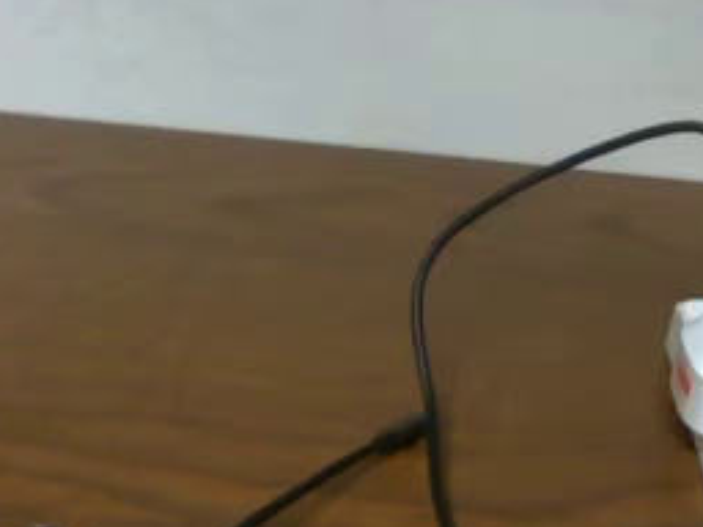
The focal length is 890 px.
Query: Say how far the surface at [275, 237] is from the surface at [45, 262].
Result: Somewhere around 11.7 cm.
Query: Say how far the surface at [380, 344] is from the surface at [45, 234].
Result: Somewhere around 20.8 cm.
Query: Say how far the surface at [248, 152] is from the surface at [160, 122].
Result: Somewhere around 6.6 cm.
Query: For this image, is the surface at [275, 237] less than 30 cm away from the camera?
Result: no
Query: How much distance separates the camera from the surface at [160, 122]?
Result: Roughly 64.0 cm from the viewpoint.
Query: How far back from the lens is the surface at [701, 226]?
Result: The surface at [701, 226] sits about 53.3 cm away.
